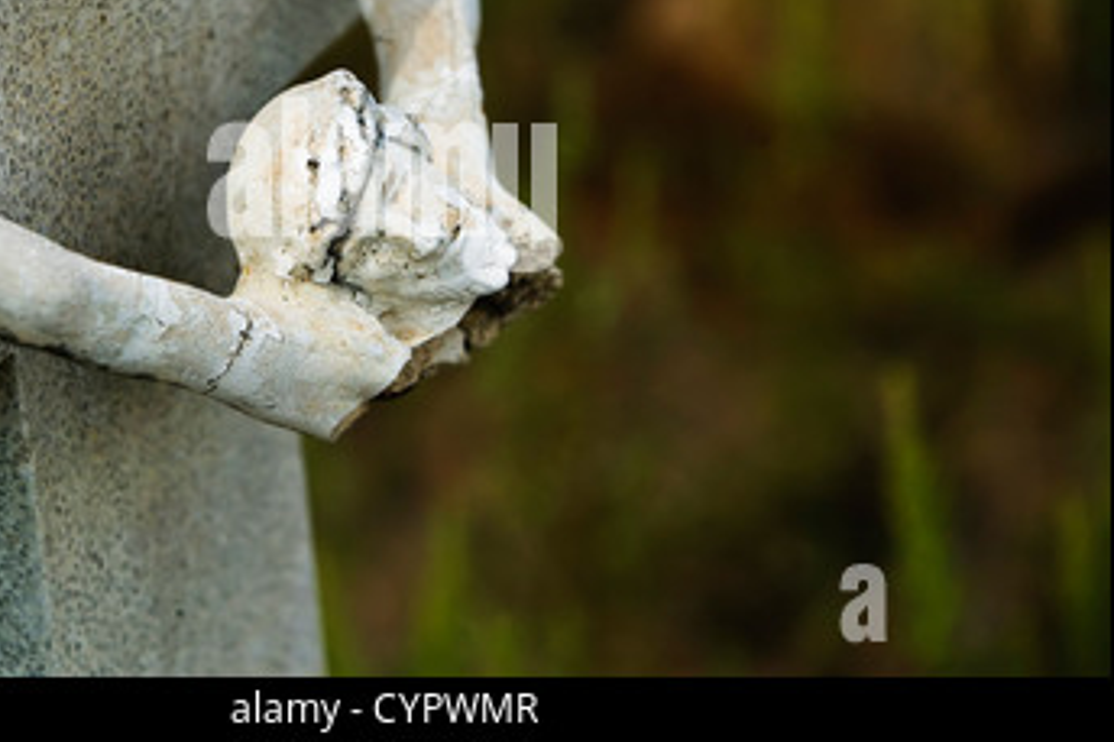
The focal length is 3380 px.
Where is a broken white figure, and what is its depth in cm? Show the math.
Position in the image: (299, 199)
Edge pixels: (21, 341), (480, 89)
Size in pixels = sqrt((480 - 21)^2 + (341 - 89)^2) = 524 px
Actual size ≈ 14.0 cm
Depth = focal length * actual size / size in pixels = 3380 * 14.0 / 524 = 90.3 cm
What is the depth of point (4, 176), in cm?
90.3
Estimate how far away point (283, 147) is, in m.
0.893
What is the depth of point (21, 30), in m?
0.903
